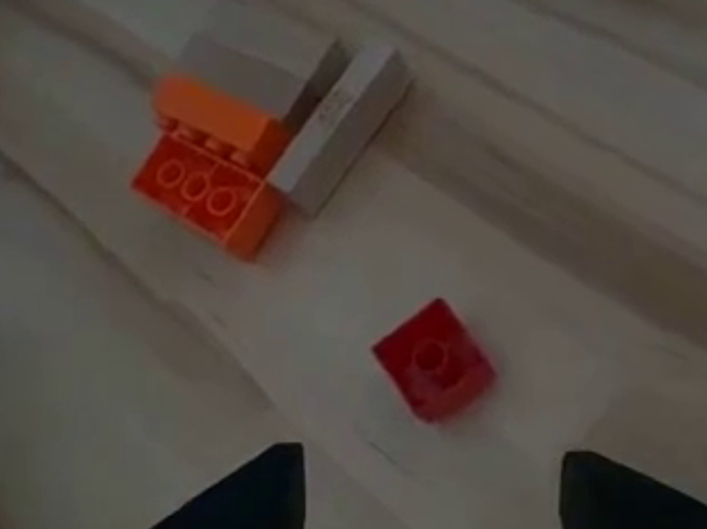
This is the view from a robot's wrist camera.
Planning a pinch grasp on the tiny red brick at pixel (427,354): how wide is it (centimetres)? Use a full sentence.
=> The width across the tiny red brick at pixel (427,354) works out to 3.1 cm.
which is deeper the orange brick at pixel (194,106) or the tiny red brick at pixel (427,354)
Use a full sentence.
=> Given the orange brick at pixel (194,106) and the tiny red brick at pixel (427,354), the farther one from the lens is the orange brick.
